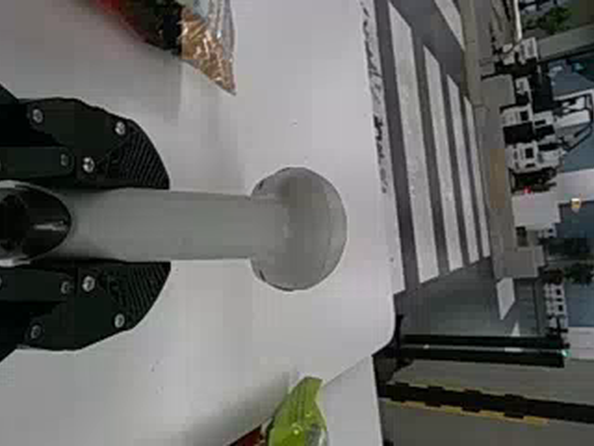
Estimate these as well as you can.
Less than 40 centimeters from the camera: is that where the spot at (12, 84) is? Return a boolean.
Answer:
true
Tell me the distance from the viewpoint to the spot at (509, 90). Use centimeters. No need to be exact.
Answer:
605 centimeters
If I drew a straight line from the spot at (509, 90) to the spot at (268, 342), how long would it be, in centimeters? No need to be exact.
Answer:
688 centimeters
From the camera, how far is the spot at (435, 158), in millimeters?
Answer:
3854 millimeters
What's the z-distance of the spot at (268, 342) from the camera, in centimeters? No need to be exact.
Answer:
35 centimeters
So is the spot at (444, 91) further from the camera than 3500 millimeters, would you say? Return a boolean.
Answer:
true
